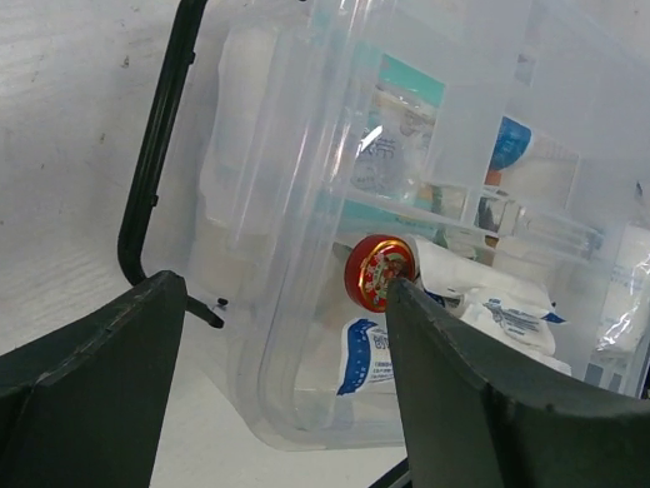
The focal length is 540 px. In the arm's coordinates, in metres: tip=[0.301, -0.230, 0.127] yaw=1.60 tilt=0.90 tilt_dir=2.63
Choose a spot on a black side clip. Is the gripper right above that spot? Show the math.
Black side clip: pixel (129, 258)
Spot straight below the gripper: (151, 229)
Error right in the image ≈ -0.012 m
Error up in the image ≈ -0.011 m
Image right, in the arm's axes = (cos(yaw), sin(yaw)) = (cos(1.60), sin(1.60)) = (-0.029, 1.000)
Image up, in the arm's axes = (-sin(yaw), cos(yaw)) = (-1.000, -0.029)
Move = error right · image right + error up · image up = -0.012 · (-0.029, 1.000) + (-0.011) · (-1.000, -0.029) = (0.011, -0.012) m
Goal = tip + move = (0.301, -0.230) + (0.011, -0.012) = (0.312, -0.242) m
Distance to move = √(0.011² + (-0.012)²) = 0.016 m
Lined up (within 0.02 m)? 0.016 < 0.02, so yes
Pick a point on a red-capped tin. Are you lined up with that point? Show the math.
Red-capped tin: pixel (383, 255)
Spot straight below the gripper: (151, 229)
Error right in the image ≈ 0.039 m
Error up in the image ≈ 0.004 m
Image right, in the arm's axes = (cos(yaw), sin(yaw)) = (cos(1.60), sin(1.60)) = (-0.029, 1.000)
Image up, in the arm's axes = (-sin(yaw), cos(yaw)) = (-1.000, -0.029)
Move = error right · image right + error up · image up = 0.039 · (-0.029, 1.000) + 0.004 · (-1.000, -0.029) = (-0.005, 0.039) m
Goal = tip + move = (0.301, -0.230) + (-0.005, 0.039) = (0.296, -0.191) m
Distance to move = √((-0.005)² + 0.039²) = 0.039 m
Lined up (within 0.02 m)? 0.039 ≥ 0.02, so no
